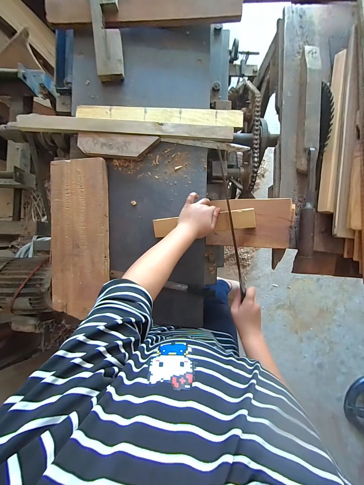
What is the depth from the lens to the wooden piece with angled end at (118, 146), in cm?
56.2
